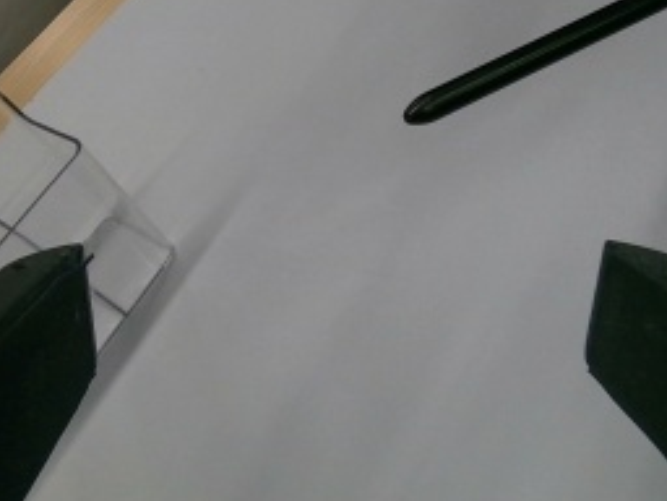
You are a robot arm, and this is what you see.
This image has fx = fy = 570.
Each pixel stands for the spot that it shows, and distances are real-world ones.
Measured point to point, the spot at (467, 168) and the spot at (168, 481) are 0.192 m apart.
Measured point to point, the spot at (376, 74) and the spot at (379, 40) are 0.027 m apart.
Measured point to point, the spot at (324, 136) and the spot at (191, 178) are 0.078 m apart.
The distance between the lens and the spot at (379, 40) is 0.330 m.
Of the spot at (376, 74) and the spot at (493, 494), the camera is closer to the spot at (493, 494).
